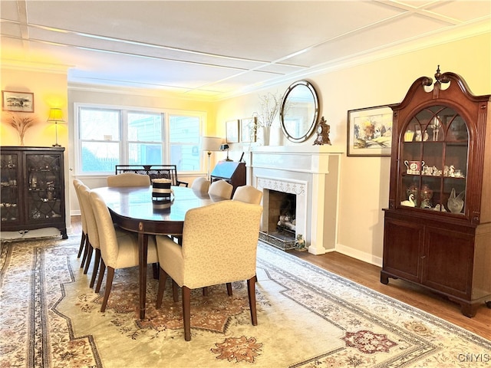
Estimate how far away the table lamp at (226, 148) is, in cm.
692.0
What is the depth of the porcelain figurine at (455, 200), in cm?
294.5
